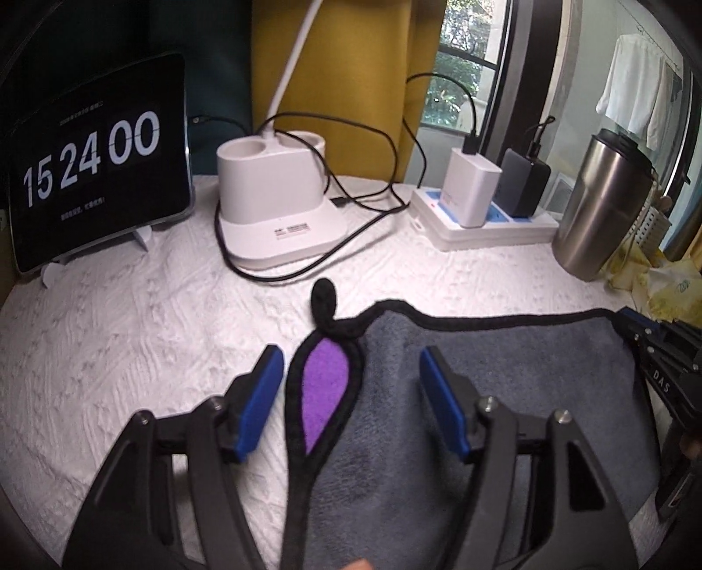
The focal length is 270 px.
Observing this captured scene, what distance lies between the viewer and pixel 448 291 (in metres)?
0.19

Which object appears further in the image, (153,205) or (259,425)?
(153,205)

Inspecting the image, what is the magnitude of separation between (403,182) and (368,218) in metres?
0.07

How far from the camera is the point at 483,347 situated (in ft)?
0.49

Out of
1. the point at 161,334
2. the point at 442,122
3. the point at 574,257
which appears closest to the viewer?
the point at 161,334

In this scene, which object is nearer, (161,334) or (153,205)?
(161,334)

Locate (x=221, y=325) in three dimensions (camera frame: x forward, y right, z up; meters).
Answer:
(0.151, -0.078, -0.026)

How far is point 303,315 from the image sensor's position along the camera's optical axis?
16.4 centimetres

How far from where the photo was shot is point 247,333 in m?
0.15

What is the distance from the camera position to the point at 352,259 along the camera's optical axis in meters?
0.20

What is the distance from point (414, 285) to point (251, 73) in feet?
0.79

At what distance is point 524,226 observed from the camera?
0.23 meters

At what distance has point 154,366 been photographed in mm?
124

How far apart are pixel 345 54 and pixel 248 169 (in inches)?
4.79

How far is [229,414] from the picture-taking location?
0.238ft

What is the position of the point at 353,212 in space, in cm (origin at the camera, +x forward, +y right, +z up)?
(25.1, 0.5, 6.8)

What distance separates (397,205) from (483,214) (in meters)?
0.09

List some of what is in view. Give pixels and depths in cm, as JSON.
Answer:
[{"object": "gray towel", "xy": [534, 369], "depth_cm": 13.9}, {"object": "power strip", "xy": [486, 235], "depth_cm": 22.6}, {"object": "white textured tablecloth", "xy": [132, 329], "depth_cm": 13.6}]
